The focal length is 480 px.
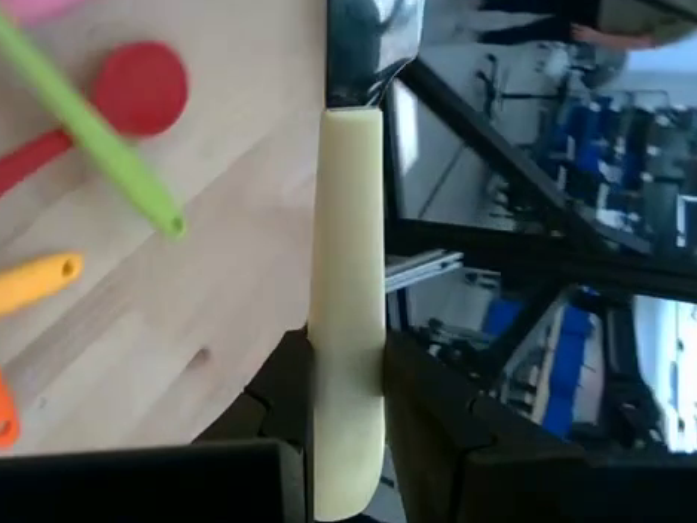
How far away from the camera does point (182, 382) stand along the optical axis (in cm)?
30.3

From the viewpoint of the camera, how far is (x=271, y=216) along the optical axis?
36.5cm

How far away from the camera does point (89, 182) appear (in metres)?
0.220

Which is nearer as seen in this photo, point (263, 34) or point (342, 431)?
point (342, 431)

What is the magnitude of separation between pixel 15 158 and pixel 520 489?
0.197 meters

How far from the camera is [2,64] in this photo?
17.6cm

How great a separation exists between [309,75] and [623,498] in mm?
384

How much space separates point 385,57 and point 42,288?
178 millimetres

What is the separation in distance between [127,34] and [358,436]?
0.223 meters

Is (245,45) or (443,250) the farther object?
(443,250)

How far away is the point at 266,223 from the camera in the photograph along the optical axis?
0.361 m

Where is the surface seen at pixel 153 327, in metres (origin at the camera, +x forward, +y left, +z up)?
(0.273, 0.115, -0.039)

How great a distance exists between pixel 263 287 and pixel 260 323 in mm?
29

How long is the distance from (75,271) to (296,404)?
18.7 centimetres

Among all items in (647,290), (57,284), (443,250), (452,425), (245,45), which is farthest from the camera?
(443,250)

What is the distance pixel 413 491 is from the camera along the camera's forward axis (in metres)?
0.082

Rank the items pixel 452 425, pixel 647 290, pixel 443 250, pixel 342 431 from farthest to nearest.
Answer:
1. pixel 443 250
2. pixel 647 290
3. pixel 342 431
4. pixel 452 425

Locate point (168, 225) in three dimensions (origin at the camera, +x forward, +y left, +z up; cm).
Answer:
(22.4, 8.6, 1.7)

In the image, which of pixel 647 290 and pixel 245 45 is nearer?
pixel 245 45

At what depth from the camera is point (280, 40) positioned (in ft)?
1.110

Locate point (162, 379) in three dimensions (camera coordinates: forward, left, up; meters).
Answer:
(0.287, 0.115, -0.073)

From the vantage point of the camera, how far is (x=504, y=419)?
0.223ft

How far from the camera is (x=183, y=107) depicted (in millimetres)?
250
